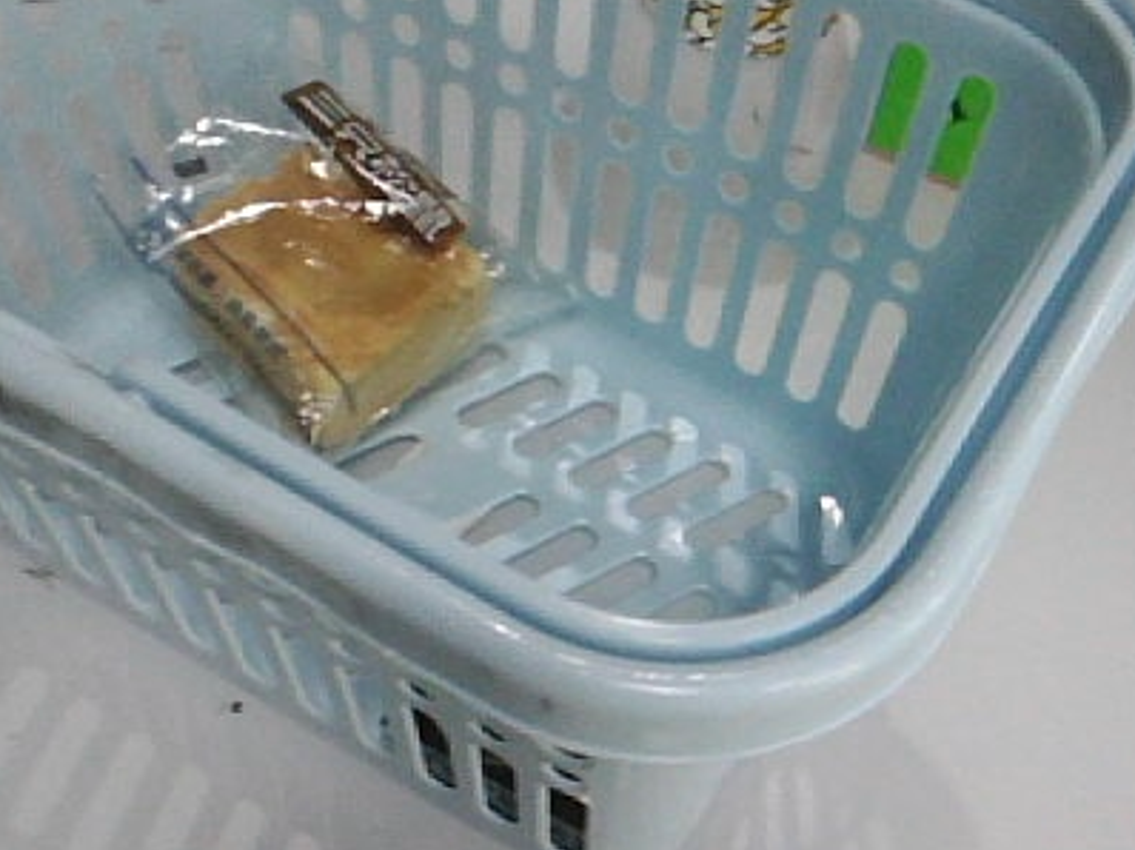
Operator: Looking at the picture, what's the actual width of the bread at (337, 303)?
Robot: 7.9 cm
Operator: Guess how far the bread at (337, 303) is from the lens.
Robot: 41.8 cm
